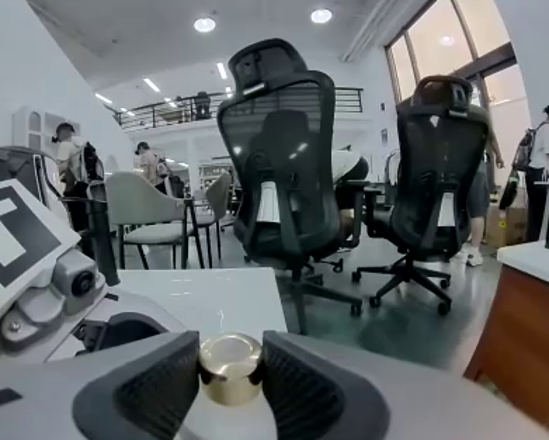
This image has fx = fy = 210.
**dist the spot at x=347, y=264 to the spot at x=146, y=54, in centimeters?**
596.9 cm

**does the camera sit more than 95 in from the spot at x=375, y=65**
yes

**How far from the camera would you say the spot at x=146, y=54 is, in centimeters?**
375.9 cm

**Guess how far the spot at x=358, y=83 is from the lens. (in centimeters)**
487.3 cm

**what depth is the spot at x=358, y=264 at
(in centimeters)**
164.7 cm

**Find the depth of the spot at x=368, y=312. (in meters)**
1.017 m

